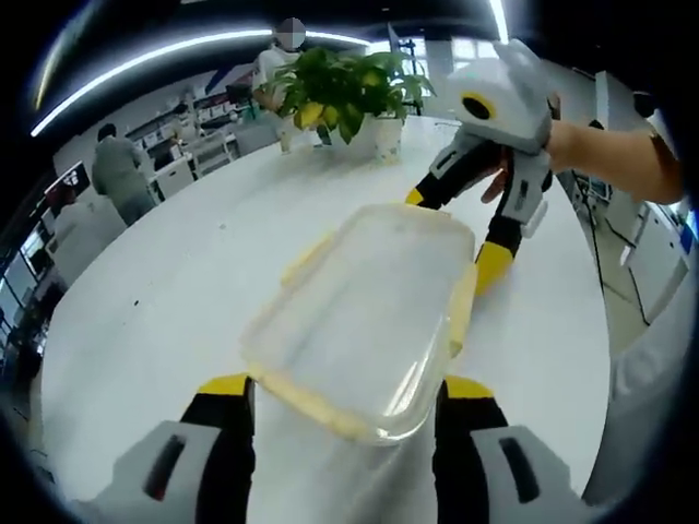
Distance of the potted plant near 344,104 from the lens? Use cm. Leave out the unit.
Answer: 38.9
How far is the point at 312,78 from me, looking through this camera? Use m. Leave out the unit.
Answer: 0.346
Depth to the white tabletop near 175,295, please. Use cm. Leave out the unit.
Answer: 25.6
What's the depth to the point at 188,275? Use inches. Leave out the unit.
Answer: 11.1
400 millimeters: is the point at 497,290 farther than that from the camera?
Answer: no
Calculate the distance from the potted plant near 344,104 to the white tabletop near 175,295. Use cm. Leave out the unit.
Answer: 46.7
